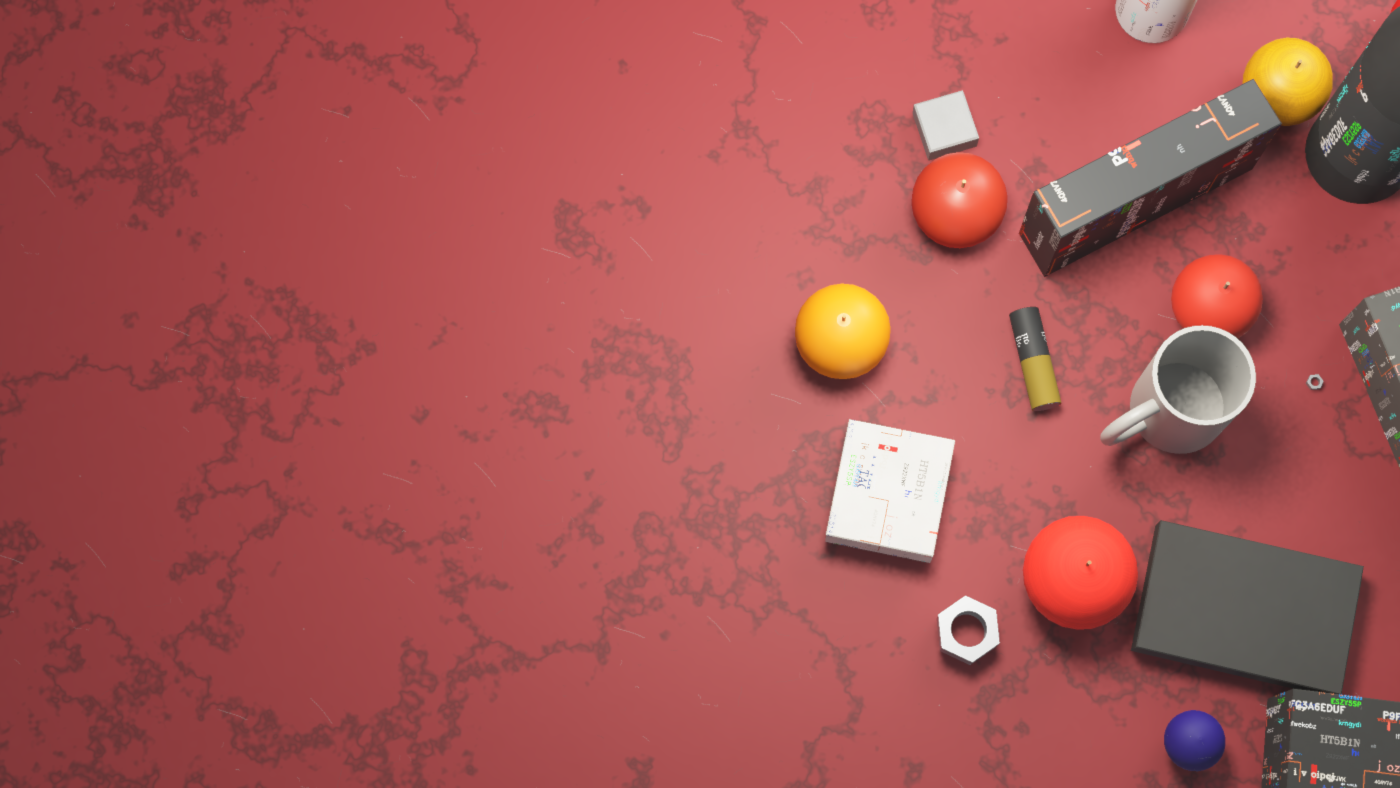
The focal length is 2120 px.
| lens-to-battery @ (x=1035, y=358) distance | 4.8 ft |
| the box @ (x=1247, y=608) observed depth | 4.6 ft |
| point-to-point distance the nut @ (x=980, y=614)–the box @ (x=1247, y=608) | 0.6 ft |
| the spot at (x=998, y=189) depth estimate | 4.8 ft |
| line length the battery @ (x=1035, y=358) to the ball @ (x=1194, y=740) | 0.9 ft |
